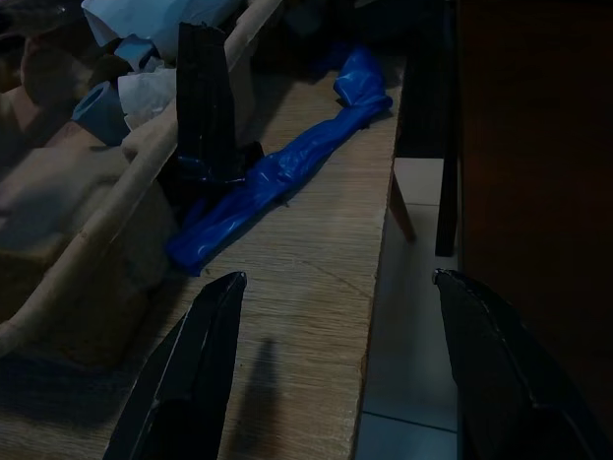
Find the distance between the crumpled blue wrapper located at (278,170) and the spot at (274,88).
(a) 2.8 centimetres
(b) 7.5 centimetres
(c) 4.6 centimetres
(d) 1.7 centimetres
b
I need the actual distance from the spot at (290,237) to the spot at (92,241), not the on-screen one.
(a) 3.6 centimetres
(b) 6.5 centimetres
b
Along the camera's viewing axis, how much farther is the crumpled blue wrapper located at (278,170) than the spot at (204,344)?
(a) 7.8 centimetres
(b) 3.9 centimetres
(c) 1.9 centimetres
a
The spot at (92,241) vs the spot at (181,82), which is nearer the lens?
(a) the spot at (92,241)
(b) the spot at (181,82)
a
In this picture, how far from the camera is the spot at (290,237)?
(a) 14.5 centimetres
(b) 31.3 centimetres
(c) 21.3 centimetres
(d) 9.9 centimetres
a
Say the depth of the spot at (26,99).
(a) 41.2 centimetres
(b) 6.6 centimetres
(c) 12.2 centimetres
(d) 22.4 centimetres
d
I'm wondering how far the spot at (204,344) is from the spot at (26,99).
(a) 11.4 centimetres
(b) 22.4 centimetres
b
